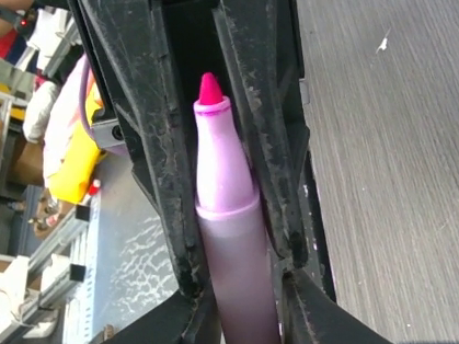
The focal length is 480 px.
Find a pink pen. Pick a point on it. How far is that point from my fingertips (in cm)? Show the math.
Where the fingertips would meet: at (249, 271), depth ≈ 14.9 cm
Pink pen: at (231, 216), depth ≈ 10.0 cm
Forward = object depth − fingertip depth = 10.0 − 14.9 = -4.9 cm
Right of the fingertips ≈ -0.3 cm
Down from the fingertips ≈ -1.8 cm
Straight-line distance = √(forward² + right² + down²) = √((-4.9)² + (-0.3)² + (-1.8)²) = 5.2 cm
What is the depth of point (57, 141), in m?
0.890
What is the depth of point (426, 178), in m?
0.342
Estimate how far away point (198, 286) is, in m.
0.109
